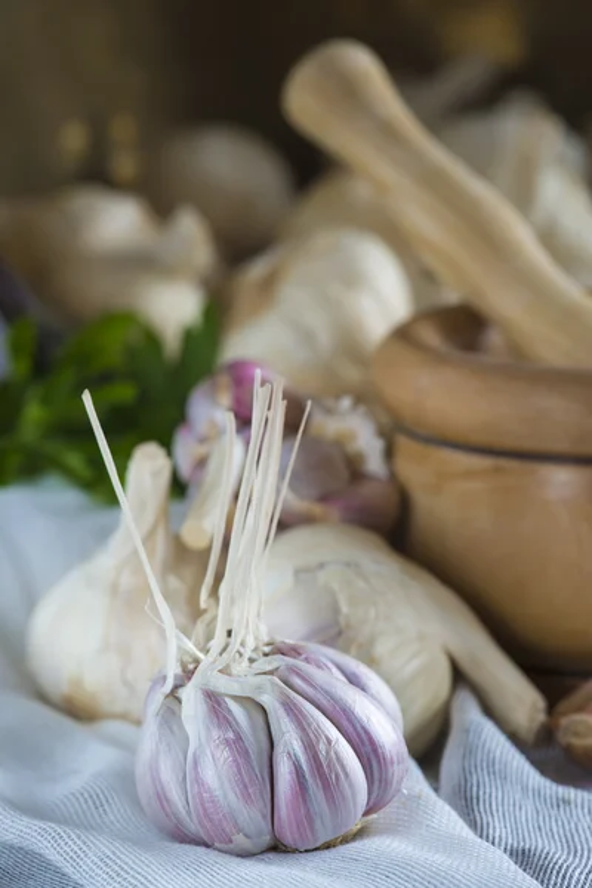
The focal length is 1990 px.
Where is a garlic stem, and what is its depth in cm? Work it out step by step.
Position in the image: (136, 543)
Endpoints: (86, 389), (172, 685)
Size in pixels = sqrt((172 - 86)**2 + (685 - 389)**2) = 308 px
Physical size ~ 6.1 cm
Depth = focal length * physical size / size in pixels = 1990 * 6.1 / 308 = 39.4 cm
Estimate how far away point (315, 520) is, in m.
0.505
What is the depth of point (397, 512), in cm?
51.8
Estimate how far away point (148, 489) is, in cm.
45.9
